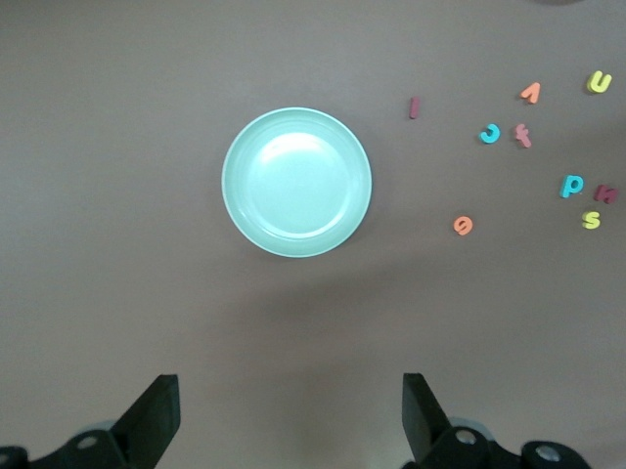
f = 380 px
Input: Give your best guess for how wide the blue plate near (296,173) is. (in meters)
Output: 0.198 meters.
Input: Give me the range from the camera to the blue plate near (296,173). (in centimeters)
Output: 51.5 centimeters.
